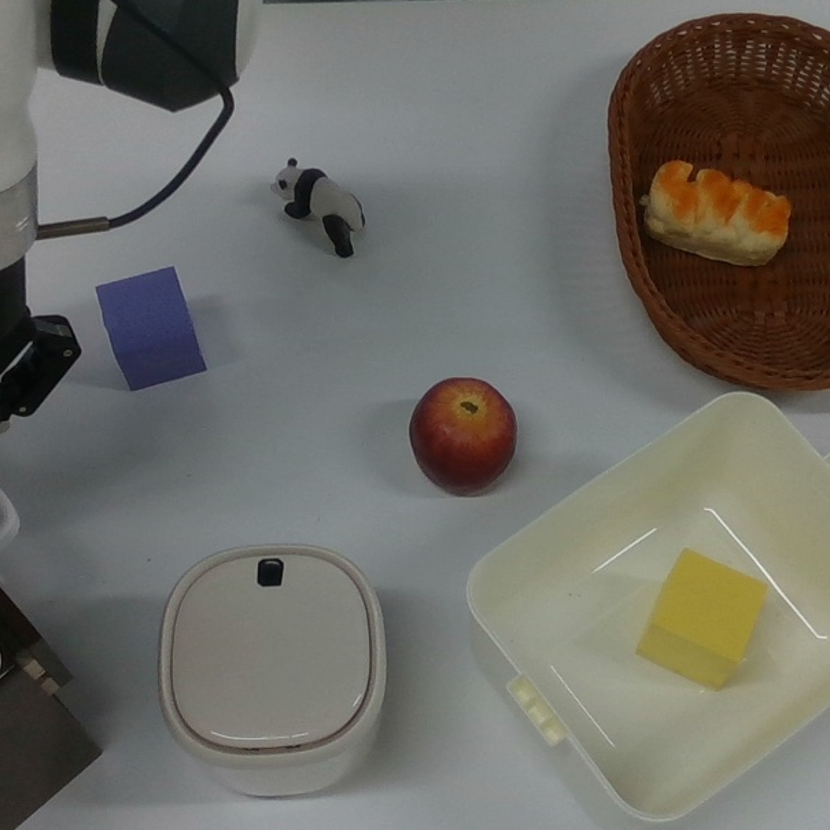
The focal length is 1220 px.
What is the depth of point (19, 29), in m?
0.51
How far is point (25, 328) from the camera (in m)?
0.67
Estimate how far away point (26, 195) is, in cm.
57.3
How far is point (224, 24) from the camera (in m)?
0.57
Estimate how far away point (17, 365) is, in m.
0.71
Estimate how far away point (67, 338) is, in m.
0.69
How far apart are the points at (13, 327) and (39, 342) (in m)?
0.05
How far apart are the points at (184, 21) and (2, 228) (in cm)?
12.8
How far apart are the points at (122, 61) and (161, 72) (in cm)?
1.9
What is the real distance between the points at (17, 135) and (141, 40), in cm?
7.2
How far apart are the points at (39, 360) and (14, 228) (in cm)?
13.2
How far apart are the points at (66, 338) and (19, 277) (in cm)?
7.2
